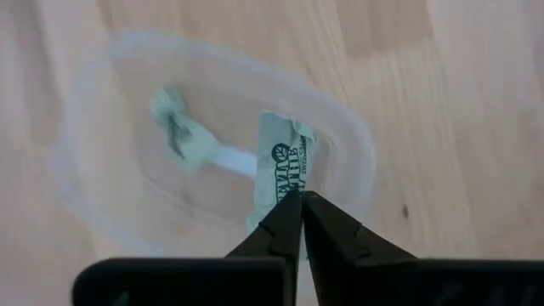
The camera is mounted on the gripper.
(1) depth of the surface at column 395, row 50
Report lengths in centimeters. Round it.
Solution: 16
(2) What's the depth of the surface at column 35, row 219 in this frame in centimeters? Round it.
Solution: 19
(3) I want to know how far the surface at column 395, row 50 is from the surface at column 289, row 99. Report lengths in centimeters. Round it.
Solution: 7
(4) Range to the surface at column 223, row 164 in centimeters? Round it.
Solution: 17
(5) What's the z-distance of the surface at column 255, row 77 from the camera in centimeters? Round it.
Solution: 17
